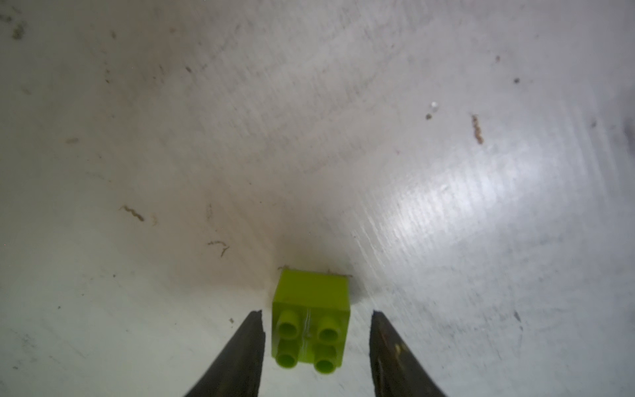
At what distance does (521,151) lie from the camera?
0.262ft

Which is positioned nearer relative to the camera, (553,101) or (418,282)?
(553,101)

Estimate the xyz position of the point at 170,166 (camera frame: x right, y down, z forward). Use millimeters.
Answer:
(-62, -13, 94)

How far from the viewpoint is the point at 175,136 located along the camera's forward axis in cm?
9.0

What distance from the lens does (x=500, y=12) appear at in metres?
0.067

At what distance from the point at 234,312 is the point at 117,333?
0.265ft

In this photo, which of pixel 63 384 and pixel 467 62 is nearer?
pixel 467 62

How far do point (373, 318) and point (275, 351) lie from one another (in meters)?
0.043

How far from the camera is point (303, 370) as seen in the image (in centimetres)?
12.9

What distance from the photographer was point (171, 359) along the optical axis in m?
0.137

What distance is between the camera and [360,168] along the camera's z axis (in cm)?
8.7

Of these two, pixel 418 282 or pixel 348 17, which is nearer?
pixel 348 17

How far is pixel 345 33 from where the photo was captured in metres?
0.073

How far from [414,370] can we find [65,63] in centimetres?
15.8

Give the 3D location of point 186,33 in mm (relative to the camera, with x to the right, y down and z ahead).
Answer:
(-45, -54, 77)

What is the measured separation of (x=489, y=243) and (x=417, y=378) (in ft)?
0.206

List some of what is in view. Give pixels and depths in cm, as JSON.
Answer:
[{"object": "lime green lego brick", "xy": [310, 327], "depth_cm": 8.8}]

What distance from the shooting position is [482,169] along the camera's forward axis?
0.273ft
